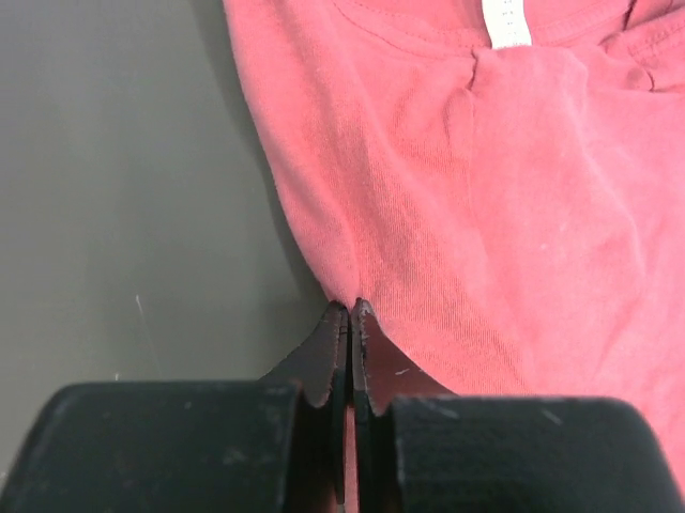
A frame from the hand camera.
the pink cloth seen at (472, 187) forward distance from tips along the tool axis (inches) = 1.7
the white label fingertip range (inches) = 5.2
the pink cloth lateral position vs fingertips (inches; positive means right) = 1.8
